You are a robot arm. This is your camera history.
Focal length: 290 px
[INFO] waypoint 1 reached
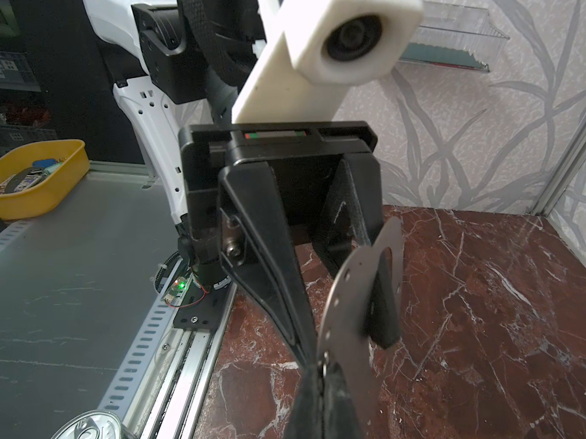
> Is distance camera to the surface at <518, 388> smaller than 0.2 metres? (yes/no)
No
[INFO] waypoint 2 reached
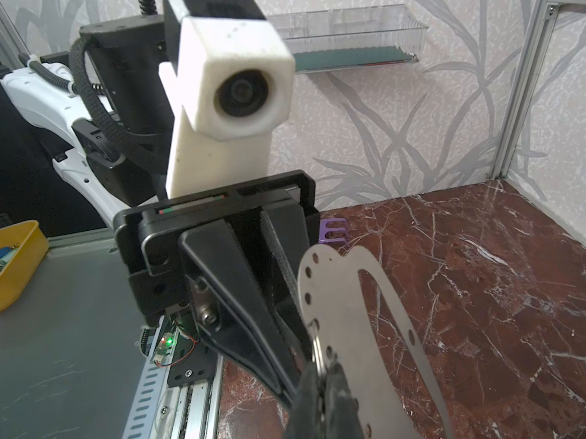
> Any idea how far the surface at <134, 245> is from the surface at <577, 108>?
0.792 metres
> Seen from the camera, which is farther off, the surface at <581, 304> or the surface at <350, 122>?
The surface at <350, 122>
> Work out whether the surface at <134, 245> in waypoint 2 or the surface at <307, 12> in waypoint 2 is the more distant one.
The surface at <307, 12> in waypoint 2
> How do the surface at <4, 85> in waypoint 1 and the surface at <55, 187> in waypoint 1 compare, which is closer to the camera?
The surface at <55, 187> in waypoint 1
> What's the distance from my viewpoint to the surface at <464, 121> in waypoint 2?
0.695 metres
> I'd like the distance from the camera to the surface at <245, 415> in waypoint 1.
0.400 metres
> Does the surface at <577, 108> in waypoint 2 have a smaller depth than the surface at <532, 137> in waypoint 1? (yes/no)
Yes
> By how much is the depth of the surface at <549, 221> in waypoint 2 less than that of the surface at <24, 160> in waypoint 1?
0.188 metres
